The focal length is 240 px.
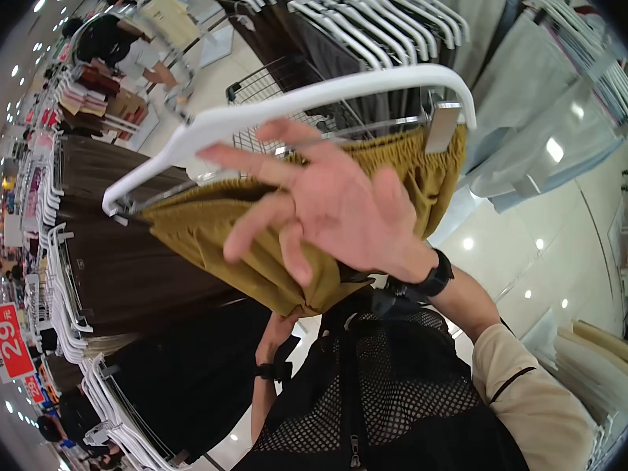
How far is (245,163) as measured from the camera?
151 mm

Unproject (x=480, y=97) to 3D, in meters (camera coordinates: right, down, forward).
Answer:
(0.501, -0.426, 0.511)

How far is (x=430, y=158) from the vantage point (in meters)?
0.180

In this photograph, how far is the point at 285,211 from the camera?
6.42 inches

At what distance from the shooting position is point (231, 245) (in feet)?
0.395

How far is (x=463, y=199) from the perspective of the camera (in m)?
1.229

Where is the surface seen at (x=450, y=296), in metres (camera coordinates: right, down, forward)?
(0.168, 0.073, 0.256)

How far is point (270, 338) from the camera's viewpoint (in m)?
0.489

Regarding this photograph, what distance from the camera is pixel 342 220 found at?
18.8 centimetres

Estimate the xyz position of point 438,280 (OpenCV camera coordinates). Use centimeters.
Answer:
(13.5, 4.8, 23.3)

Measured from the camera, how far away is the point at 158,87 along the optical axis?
2052 mm

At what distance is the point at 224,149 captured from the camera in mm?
143
